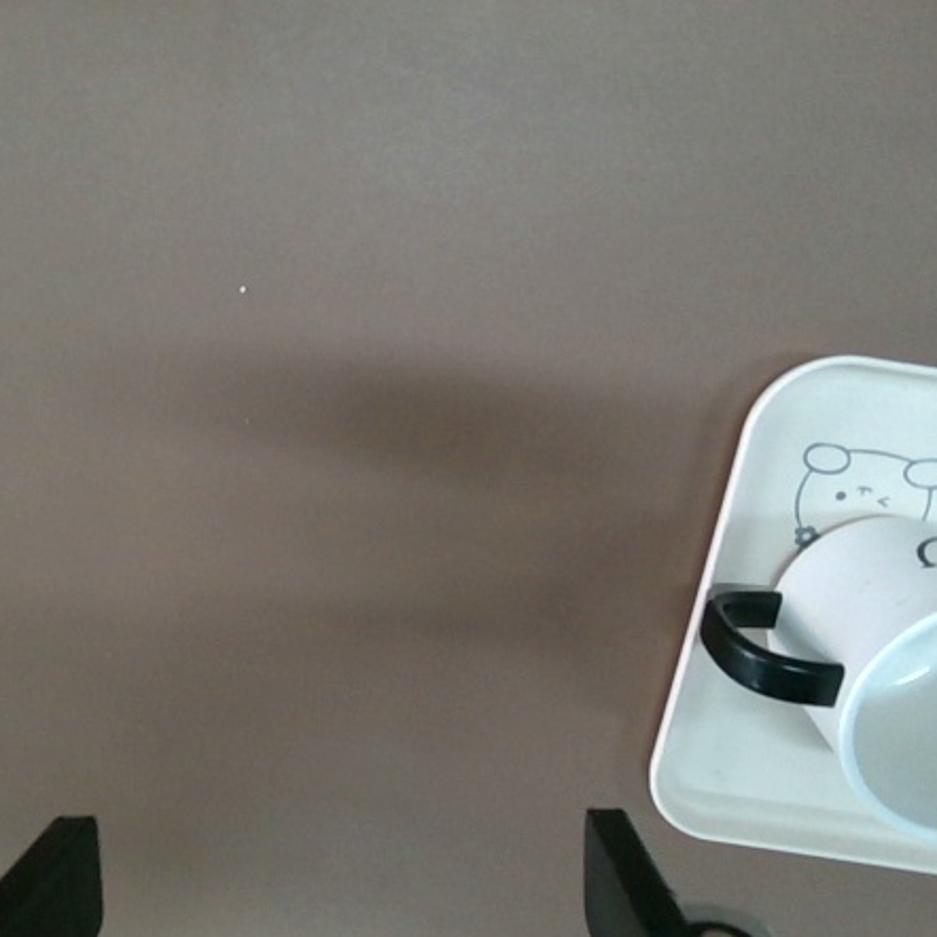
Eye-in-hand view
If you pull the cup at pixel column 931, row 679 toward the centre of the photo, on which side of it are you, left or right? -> left
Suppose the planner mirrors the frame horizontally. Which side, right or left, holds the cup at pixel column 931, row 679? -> left
